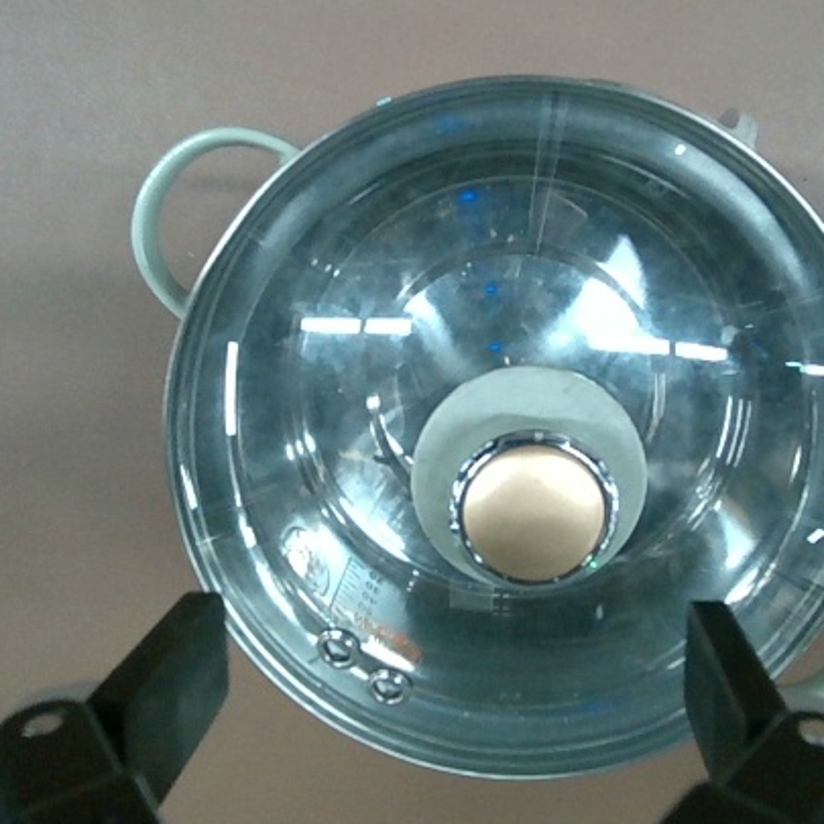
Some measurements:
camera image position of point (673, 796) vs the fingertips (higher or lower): lower
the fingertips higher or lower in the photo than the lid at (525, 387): lower
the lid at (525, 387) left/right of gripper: right
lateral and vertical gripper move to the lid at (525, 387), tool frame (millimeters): 16 right and 44 up
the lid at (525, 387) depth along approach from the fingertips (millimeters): 68
